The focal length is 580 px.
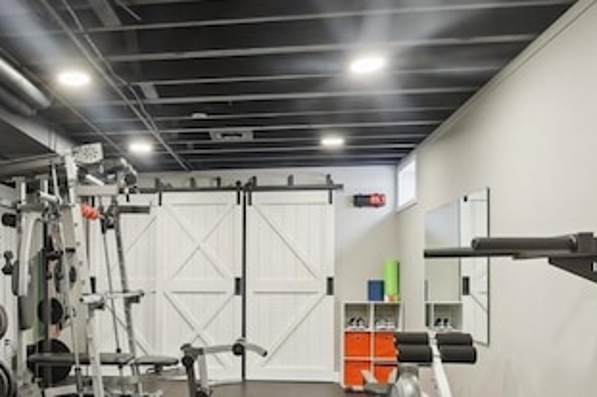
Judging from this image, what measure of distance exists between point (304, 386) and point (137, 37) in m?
4.67

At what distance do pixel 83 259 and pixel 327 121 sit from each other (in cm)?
256

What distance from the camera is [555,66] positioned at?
361 cm

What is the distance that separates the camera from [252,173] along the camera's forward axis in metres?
7.65

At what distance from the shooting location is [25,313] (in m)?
4.77

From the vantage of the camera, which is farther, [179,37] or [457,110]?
[457,110]

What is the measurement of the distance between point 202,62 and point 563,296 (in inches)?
102

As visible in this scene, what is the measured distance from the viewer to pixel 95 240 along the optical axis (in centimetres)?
708

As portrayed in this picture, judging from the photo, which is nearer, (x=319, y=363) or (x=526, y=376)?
(x=526, y=376)

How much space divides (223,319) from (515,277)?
4102 mm

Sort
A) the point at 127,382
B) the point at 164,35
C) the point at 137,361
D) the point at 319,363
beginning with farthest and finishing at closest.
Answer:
the point at 319,363 > the point at 127,382 > the point at 137,361 > the point at 164,35

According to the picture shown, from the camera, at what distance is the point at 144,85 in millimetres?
4222

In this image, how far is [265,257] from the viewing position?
7.29 meters

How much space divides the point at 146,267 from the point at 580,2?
543cm

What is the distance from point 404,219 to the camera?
725cm

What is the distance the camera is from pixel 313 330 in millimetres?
7225

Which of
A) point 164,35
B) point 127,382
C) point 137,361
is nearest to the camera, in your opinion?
point 164,35

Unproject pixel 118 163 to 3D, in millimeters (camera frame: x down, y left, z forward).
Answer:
(-327, 1710, 5292)

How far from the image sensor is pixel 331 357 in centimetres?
720

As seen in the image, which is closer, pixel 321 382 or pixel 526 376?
pixel 526 376

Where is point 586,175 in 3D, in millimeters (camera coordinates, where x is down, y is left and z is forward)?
(-87, -1382, 3193)

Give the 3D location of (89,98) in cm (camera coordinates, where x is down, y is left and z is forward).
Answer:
(-80, 168, 451)

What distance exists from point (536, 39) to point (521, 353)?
1.89m
